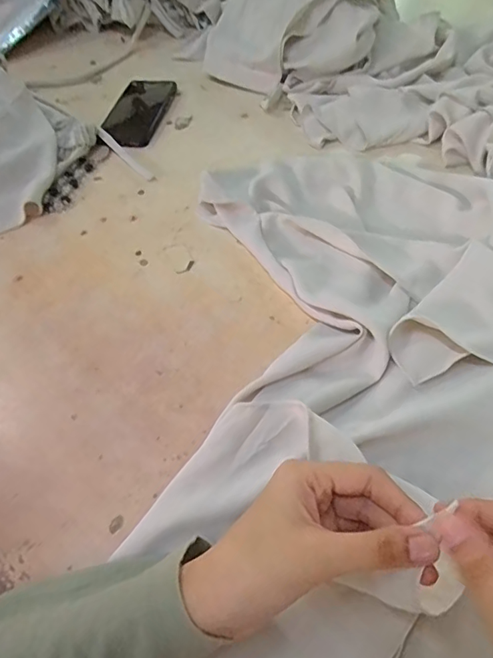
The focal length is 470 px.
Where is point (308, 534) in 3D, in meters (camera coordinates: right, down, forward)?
(0.030, 0.100, 0.230)

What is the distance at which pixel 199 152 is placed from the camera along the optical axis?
0.609 m

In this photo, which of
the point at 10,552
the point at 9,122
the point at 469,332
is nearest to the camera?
the point at 10,552

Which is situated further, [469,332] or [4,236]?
[4,236]

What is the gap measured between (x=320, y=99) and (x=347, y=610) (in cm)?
59.8

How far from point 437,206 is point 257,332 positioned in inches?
9.64

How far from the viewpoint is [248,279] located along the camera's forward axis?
477 millimetres

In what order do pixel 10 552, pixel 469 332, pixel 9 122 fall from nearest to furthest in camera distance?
1. pixel 10 552
2. pixel 469 332
3. pixel 9 122

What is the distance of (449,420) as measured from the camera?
1.134 feet

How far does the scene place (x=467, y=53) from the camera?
27.64 inches

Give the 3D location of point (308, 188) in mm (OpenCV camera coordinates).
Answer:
(72, -162, 544)

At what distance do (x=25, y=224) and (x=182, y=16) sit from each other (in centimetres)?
52.7

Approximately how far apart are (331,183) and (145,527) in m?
0.410

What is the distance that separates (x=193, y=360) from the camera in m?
0.425

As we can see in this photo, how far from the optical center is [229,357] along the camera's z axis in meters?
0.425

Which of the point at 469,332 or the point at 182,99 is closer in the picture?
the point at 469,332

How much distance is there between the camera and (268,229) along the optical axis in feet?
1.656

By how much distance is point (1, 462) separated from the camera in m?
0.383

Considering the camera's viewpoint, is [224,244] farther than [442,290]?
Yes

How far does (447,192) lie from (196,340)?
0.317 meters

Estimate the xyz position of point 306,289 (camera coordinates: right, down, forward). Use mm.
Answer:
(57, -37, 447)

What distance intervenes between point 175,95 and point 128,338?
0.436 metres

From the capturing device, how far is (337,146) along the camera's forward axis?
0.603 m
